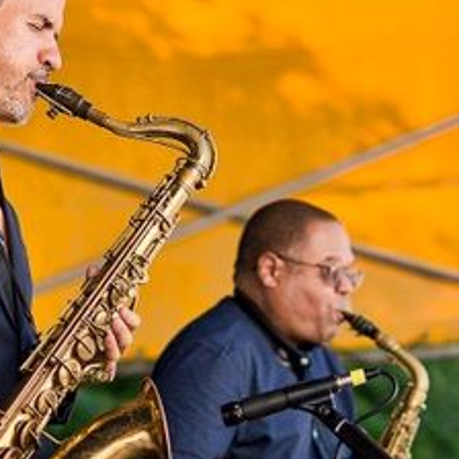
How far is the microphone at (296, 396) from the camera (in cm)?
707.1
